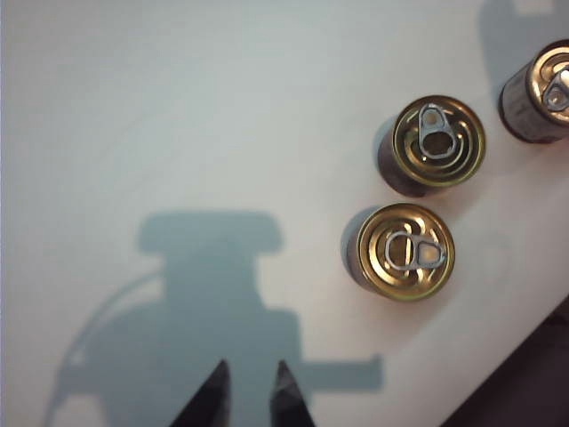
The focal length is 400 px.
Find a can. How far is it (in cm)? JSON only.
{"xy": [433, 147], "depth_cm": 22.8}
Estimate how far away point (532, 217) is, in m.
0.262
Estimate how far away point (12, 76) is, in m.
0.266
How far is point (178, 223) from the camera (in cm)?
25.4
